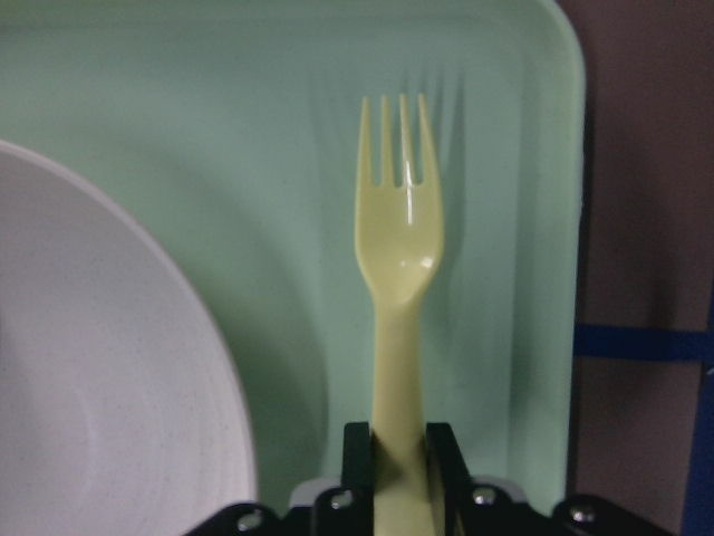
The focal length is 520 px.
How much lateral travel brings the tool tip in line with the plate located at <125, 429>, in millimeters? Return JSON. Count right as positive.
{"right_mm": -90}
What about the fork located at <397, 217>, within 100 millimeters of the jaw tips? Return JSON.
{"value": true}
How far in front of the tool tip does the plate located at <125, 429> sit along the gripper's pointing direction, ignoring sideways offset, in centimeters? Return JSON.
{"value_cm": 1.1}
